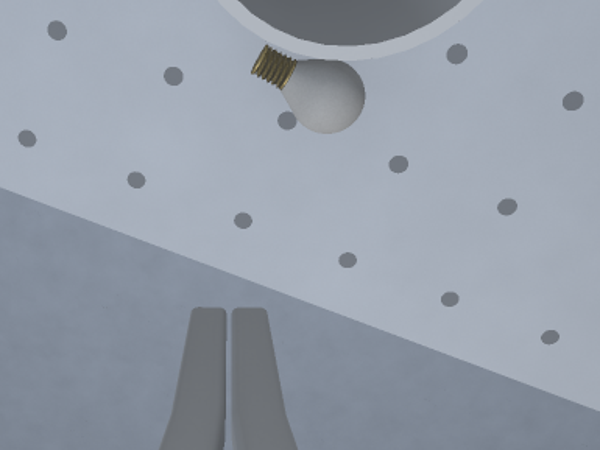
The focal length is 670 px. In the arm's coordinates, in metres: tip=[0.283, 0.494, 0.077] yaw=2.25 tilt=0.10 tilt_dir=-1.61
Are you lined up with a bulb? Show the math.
Bulb: at (315, 89)
Going straight down, the gripper lands at: (254, 134)
Gap right in the image ~ 0.021 m
Gap up in the image ~ 0.024 m
Image right, in the arm's axes = (cos(yaw), sin(yaw)) = (cos(2.25), sin(2.25)) = (-0.628, 0.778)
Image up, in the arm's axes = (-sin(yaw), cos(yaw)) = (-0.778, -0.628)
Move = gap right * image right + gap up * image up = 0.021 * (-0.628, 0.778) + 0.024 * (-0.778, -0.628) = (-0.032, 0.001) m
New position = tip + move = (0.283, 0.494) + (-0.032, 0.001) = (0.251, 0.495) m
Distance to move = sqrt((-0.032)**2 + 0.001**2) = 0.032 m
Lined up (within 0.02 m)? 0.032 >= 0.02, so no
